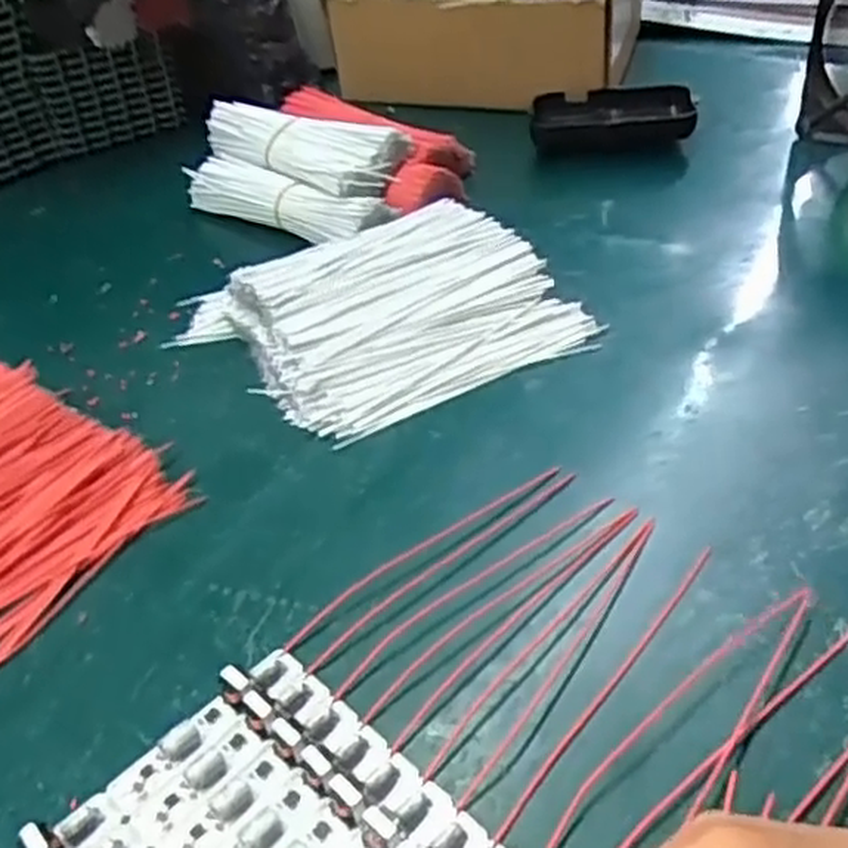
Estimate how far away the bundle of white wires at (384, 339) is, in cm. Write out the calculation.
Opposite edges: (167, 345), (601, 328)
Physical span ≈ 23.2 cm
Span in the image = √((601 − 167)² + (345 − 328)²) = 434 px
Focal length ≈ 900 px
Depth = focal length × physical span ÷ span in the image = 900 × 23.2 ÷ 434 = 48.1 cm
